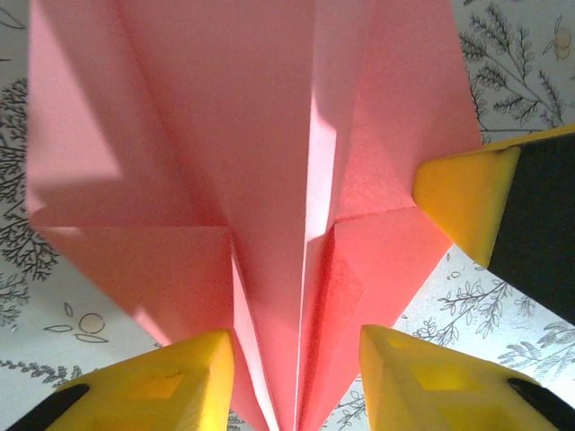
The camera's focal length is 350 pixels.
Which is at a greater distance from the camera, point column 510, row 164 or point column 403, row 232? Point column 403, row 232.
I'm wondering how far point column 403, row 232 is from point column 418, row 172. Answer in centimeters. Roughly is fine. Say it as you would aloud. Two centimetres.
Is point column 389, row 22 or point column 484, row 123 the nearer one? Point column 389, row 22.
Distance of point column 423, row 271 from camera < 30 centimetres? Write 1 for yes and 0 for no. 1
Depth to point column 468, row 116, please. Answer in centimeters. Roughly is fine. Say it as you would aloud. Twelve centimetres.
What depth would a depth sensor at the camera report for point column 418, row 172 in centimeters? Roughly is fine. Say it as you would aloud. Twelve centimetres.
